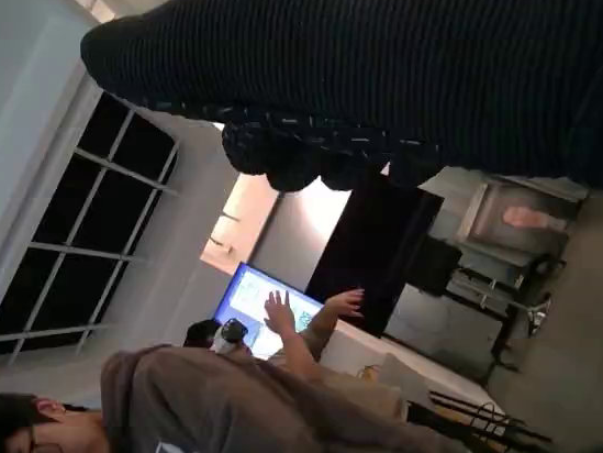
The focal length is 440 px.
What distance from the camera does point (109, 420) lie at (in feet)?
2.18

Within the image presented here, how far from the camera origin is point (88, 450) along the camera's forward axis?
0.63 metres

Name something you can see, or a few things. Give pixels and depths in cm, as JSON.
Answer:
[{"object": "brown hoodie", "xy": [218, 431], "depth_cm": 57.4}]

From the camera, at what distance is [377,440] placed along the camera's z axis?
2.099 ft

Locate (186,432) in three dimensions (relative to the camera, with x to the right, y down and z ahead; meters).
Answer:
(-0.161, 0.288, 0.609)

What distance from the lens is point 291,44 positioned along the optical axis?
6.9 cm

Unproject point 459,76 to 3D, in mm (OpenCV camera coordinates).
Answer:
(21, -20, 60)

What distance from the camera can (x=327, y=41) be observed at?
6.7 cm

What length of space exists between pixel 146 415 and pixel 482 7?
0.70 metres

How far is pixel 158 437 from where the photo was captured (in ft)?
2.06

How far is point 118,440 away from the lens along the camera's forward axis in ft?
2.18

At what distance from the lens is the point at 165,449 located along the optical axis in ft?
2.04
